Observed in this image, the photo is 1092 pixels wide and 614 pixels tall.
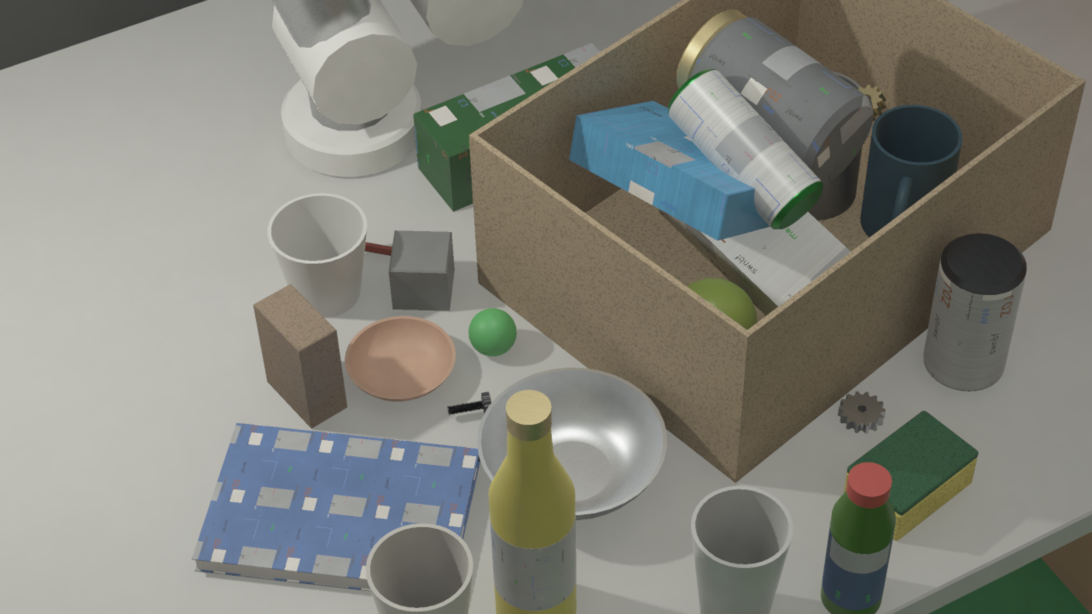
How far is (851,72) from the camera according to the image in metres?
1.83

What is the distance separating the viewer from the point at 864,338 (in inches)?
62.71

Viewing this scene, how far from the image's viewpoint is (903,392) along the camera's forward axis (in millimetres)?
1628

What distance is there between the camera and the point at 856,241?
1.74 metres

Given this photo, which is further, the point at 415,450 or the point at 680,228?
the point at 680,228

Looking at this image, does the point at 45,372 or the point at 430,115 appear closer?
the point at 45,372

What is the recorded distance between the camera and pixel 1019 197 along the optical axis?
5.447ft

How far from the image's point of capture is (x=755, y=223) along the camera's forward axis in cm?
158.6

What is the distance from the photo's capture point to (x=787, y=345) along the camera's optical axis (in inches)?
59.04

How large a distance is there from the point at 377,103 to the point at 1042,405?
0.62 m

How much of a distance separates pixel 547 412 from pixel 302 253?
457 millimetres

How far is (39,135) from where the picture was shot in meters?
1.86

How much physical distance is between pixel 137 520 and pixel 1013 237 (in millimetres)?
757

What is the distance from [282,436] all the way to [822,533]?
0.43 metres

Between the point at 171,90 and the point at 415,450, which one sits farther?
the point at 171,90

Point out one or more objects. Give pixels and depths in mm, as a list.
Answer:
- bowl (400, 358): 1657 mm
- box (664, 169): 1589 mm

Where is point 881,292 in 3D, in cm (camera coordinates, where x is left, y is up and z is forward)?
(-26.1, 1.1, 156.9)

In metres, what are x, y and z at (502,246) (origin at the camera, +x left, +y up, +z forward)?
(0.035, 0.049, 1.651)
